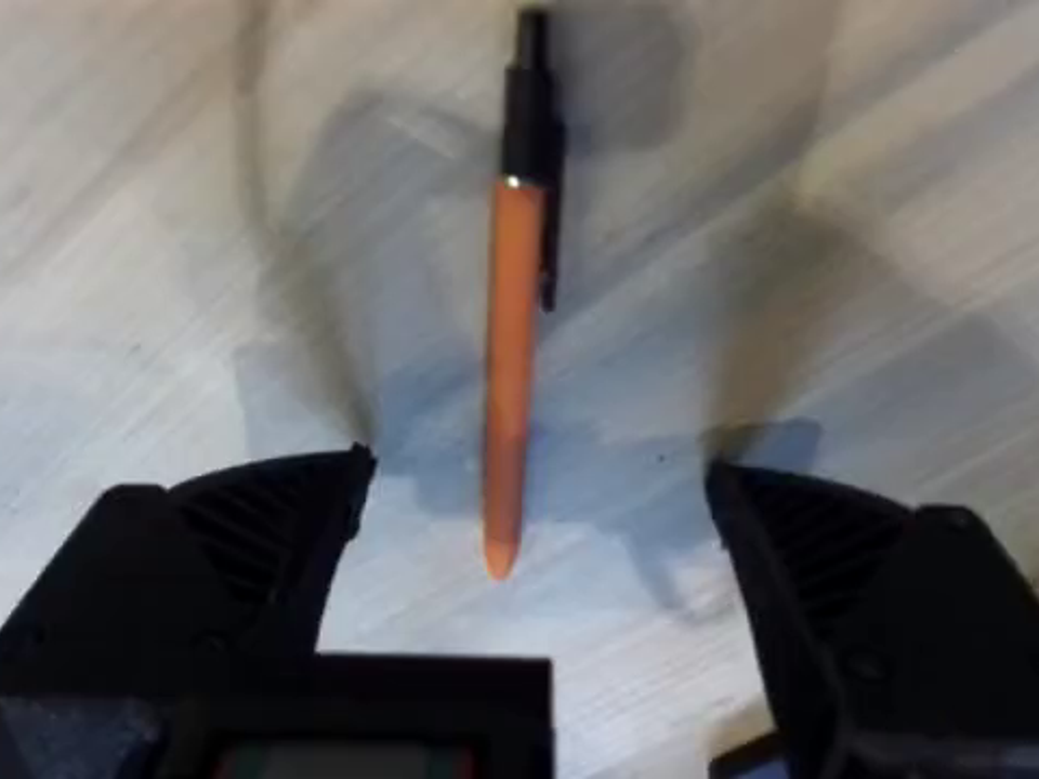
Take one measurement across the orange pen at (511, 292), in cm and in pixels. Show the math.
Real size ~ 1.6 cm
Edges: (487, 291), (554, 295)
Size in the image = sqrt((554 - 487)**2 + (295 - 291)**2) = 67 px
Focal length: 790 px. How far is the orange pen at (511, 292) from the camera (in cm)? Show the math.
Distance = focal length * real size / size in the image = 790 * 1.6 / 67 = 18.9 cm
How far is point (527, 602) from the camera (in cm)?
24.6
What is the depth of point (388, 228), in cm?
18.5
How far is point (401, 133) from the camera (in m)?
0.174
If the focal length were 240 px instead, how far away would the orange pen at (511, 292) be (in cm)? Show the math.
Distance = focal length * real size / size in the image = 240 * 1.6 / 67 = 5.7 cm
